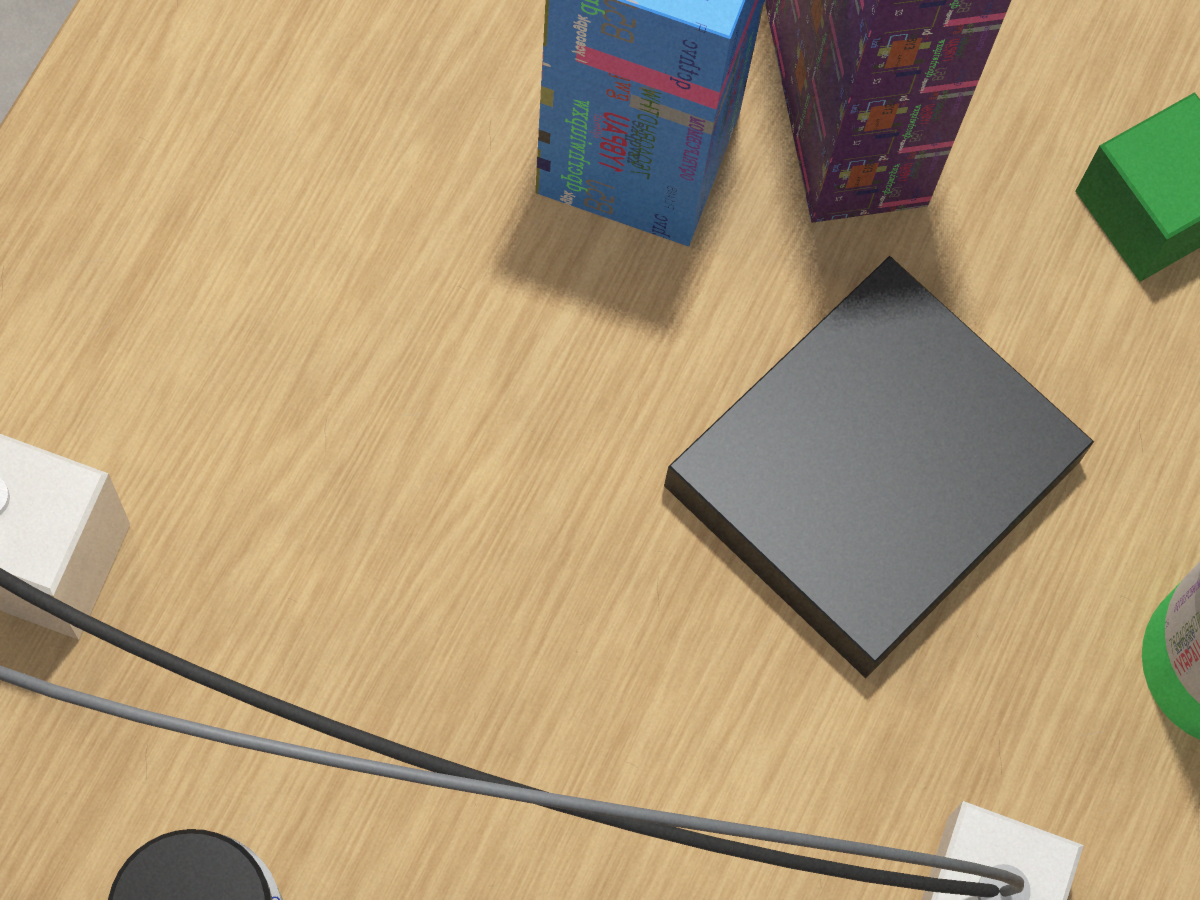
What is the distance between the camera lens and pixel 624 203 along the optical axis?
3.779ft

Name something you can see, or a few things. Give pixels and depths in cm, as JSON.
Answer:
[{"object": "box", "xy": [876, 465], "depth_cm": 111.2}]

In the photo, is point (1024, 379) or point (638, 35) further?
point (1024, 379)

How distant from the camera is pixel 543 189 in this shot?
3.834ft

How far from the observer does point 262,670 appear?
3.612 ft

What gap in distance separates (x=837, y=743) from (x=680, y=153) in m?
0.257

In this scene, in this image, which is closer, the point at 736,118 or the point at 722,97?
the point at 722,97

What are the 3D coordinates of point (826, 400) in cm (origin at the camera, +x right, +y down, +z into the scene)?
(9.7, -2.1, 112.0)

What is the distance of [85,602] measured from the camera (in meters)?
1.088

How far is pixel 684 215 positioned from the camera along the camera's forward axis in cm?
114.1

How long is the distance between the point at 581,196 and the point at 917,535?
0.703ft

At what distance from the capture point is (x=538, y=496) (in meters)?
1.131

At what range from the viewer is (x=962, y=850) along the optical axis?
1.050 meters

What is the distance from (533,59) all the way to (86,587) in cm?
32.0

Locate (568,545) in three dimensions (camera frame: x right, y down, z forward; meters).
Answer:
(-0.014, 0.041, 1.124)

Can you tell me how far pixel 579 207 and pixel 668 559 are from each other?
6.62 inches

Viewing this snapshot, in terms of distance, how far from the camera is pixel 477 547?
112.2cm

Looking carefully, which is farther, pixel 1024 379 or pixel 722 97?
pixel 1024 379
